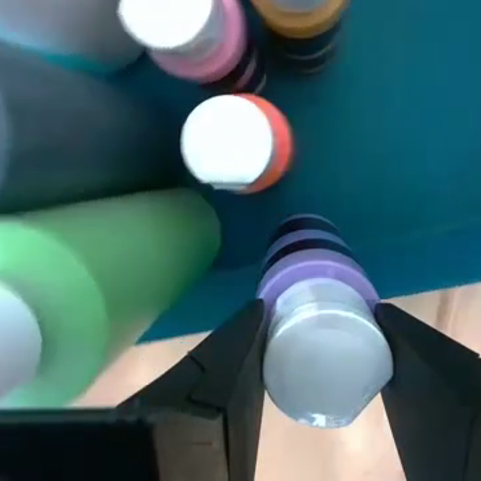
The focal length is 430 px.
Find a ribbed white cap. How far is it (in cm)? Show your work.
Pixel: (227, 134)
Opposite edges: (194, 109), (260, 176)
Apparent size = √((260 − 194)² + (176 − 109)²) = 94 px
Actual size ≈ 2.7 cm
Depth = focal length × actual size ÷ apparent size = 430 × 2.7 ÷ 94 = 12.4 cm
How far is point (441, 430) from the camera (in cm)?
6.9
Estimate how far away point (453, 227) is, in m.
0.223
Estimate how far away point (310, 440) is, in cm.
25.3
